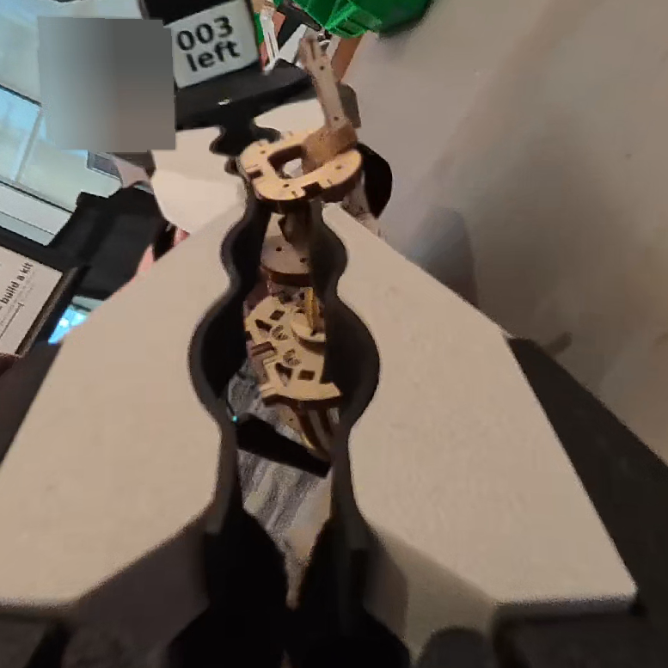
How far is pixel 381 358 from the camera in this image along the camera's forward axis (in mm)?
94

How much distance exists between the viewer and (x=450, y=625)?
0.226 ft

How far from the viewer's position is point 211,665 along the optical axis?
22.1cm

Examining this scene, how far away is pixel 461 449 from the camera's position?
81 mm

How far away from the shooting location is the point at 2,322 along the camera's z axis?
729 millimetres

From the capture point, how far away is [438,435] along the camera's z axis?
0.273 ft

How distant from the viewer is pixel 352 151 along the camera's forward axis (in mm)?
144
